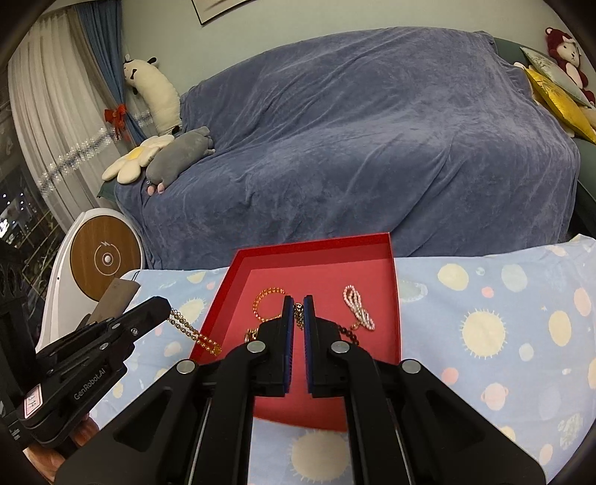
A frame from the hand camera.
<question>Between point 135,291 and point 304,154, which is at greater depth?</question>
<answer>point 304,154</answer>
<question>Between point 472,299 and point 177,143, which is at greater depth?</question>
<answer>point 177,143</answer>
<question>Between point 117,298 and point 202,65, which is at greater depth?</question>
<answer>point 202,65</answer>
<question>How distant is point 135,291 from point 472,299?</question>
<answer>66.9 cm</answer>
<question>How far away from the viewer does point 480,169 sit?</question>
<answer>51.8 cm</answer>
